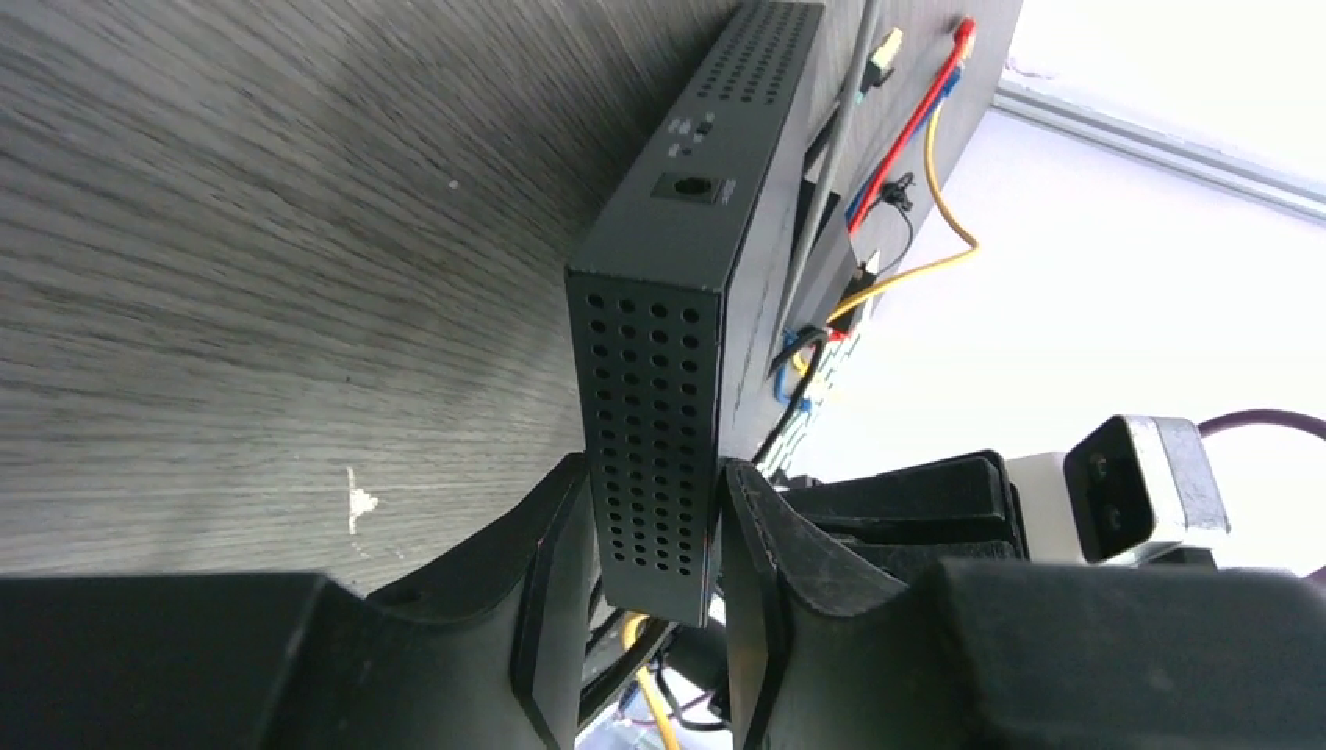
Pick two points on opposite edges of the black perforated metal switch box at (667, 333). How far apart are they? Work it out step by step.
Real span: about 13.9 cm
Opposite edges: (627, 606), (710, 51)
Span in pixels = sqrt((710 - 627)^2 + (606 - 51)^2) = 561 px
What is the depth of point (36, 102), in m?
0.080
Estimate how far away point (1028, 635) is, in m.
0.032
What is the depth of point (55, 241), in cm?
8.8
